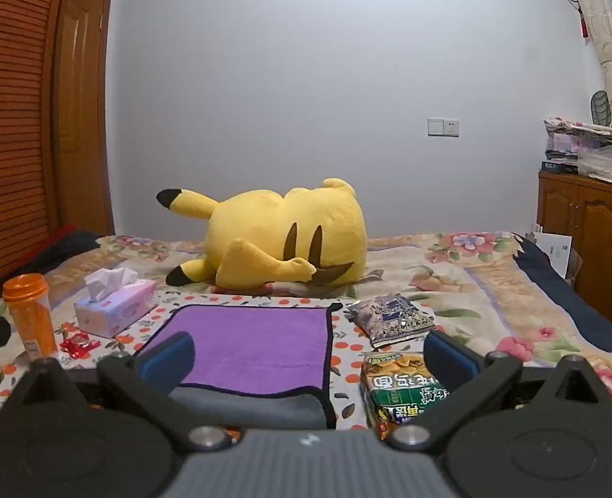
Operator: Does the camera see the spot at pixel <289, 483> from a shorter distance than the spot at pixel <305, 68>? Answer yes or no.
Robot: yes
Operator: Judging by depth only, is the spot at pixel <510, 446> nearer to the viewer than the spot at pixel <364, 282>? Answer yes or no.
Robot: yes
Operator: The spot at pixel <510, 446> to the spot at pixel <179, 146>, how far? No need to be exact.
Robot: 205 centimetres
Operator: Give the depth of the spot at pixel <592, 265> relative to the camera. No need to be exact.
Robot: 113 centimetres
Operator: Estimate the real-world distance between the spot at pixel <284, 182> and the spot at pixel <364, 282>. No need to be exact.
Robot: 113 centimetres
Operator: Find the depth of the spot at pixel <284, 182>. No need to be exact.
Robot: 183 centimetres
